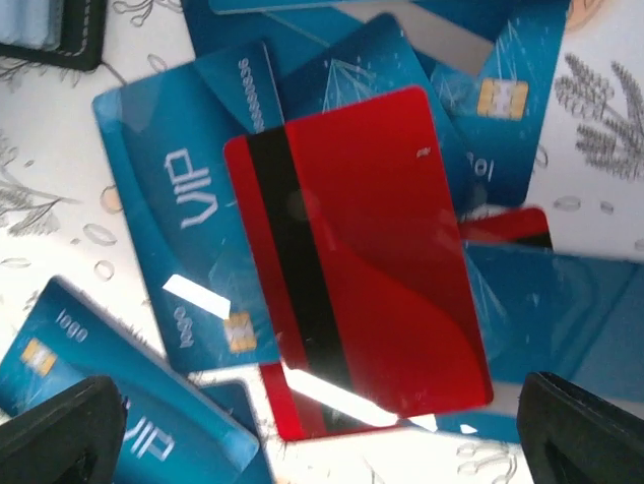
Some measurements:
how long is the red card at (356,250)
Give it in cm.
Estimated 8 centimeters.
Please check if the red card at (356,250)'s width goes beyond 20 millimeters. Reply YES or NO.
YES
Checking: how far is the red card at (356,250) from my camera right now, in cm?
The red card at (356,250) sits about 12 centimeters away.
